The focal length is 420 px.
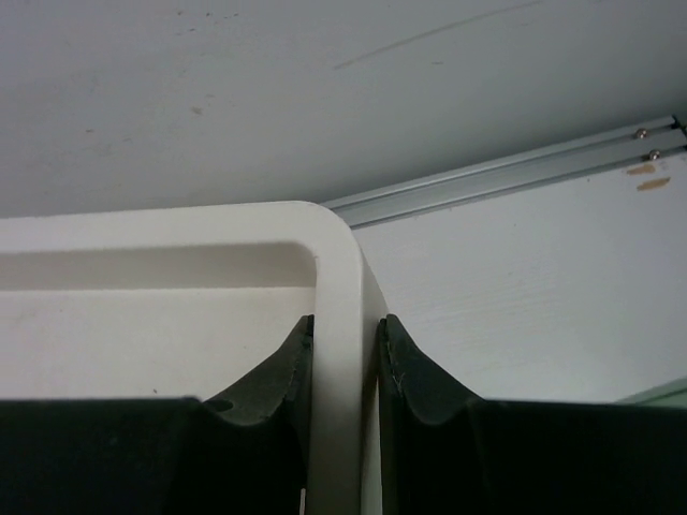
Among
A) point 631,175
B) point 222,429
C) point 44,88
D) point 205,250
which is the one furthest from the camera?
point 631,175

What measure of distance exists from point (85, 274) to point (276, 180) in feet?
1.070

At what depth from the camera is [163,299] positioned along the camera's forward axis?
0.163 m

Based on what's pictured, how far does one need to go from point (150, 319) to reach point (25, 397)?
2.19 inches

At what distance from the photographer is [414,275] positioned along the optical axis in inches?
16.43

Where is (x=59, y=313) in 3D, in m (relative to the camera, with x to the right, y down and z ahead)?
(-0.116, 0.022, 0.168)

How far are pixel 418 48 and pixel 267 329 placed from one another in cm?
30.1

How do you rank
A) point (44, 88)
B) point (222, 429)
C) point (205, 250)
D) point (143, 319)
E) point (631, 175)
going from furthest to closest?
point (631, 175)
point (44, 88)
point (143, 319)
point (205, 250)
point (222, 429)

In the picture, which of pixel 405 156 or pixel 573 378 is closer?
pixel 573 378

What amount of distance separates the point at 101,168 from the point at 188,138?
9.9cm

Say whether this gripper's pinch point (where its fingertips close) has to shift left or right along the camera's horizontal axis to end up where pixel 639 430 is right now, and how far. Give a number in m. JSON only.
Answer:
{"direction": "right", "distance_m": 0.024}

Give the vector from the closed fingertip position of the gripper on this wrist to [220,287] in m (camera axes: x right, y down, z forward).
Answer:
(-0.047, -0.013, 0.012)

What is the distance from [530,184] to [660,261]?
13.8cm

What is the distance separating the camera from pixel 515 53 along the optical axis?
37.4 cm

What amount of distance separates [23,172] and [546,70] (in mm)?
514

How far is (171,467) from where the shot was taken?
3.7 centimetres

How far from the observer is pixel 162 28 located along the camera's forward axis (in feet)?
1.016

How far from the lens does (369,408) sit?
119 millimetres

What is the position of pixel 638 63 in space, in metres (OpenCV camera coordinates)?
(0.279, -0.189, 0.402)

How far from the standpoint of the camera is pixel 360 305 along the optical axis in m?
0.121

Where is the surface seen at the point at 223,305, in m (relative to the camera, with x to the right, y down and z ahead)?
(-0.047, 0.017, 0.159)

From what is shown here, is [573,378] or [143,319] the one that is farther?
[573,378]

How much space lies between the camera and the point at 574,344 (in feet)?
1.175

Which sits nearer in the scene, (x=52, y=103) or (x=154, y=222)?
(x=154, y=222)

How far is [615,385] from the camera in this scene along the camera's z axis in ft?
1.111

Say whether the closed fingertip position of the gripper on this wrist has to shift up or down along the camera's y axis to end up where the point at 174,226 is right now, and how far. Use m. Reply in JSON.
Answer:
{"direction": "up", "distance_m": 0.034}

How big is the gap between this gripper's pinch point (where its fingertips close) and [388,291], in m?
0.270
